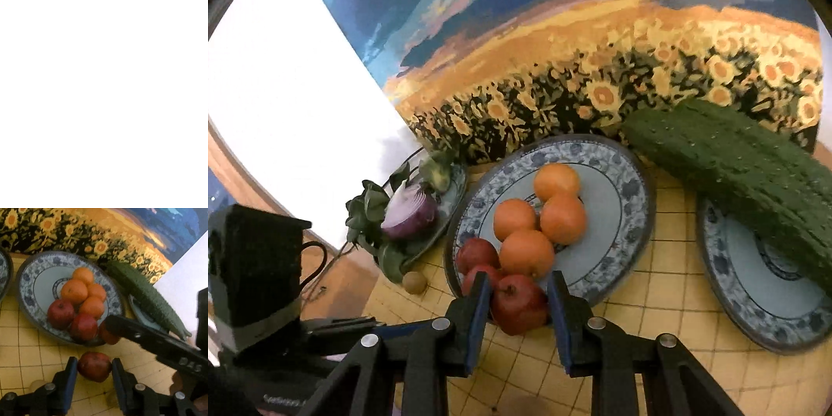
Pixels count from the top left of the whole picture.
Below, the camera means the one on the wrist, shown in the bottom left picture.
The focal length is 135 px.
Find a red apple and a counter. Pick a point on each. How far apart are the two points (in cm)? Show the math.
Red apple: pixel (95, 369), depth ≈ 11.5 cm
Counter: pixel (7, 374), depth ≈ 10.8 cm
Gap across the image ≈ 8.9 cm
Depth gap = 11.5 − 10.8 = 0.7 cm
Distance = √(gap across the image² + depth gap²) = √(8.9² + 0.7²) = 8.9 cm
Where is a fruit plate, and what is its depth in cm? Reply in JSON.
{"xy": [28, 286], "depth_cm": 15.8}
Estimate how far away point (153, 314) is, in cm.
26.8
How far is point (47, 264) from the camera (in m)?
0.19
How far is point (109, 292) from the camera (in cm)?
24.1
